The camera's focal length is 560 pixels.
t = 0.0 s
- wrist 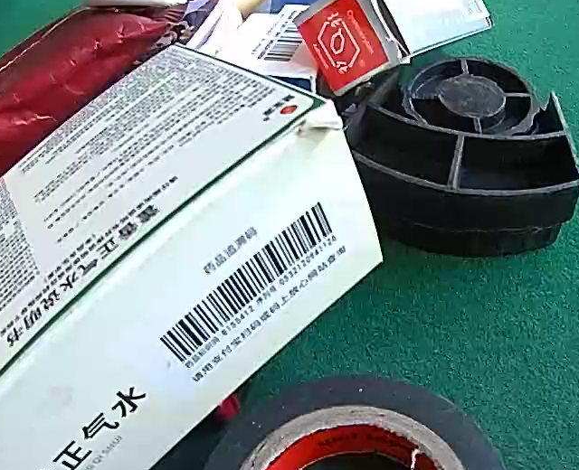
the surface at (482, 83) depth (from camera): 15.3 centimetres
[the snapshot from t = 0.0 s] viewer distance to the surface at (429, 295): 13.5 centimetres
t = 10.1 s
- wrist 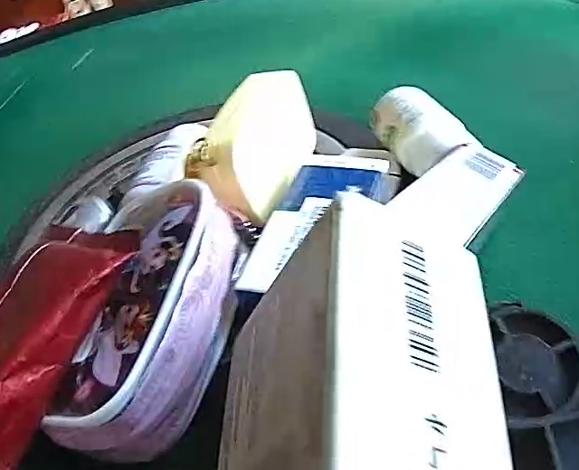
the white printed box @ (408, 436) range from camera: 9.2 centimetres
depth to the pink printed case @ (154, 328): 15.3 centimetres
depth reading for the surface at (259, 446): 11.4 centimetres
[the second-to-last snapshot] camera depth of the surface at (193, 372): 10.0 centimetres
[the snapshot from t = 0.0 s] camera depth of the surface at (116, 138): 11.3 centimetres
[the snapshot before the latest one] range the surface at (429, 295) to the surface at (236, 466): 6.5 centimetres
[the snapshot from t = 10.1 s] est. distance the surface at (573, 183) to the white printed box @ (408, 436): 19.3 centimetres
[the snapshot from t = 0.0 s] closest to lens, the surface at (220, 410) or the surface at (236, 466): The surface at (236, 466)
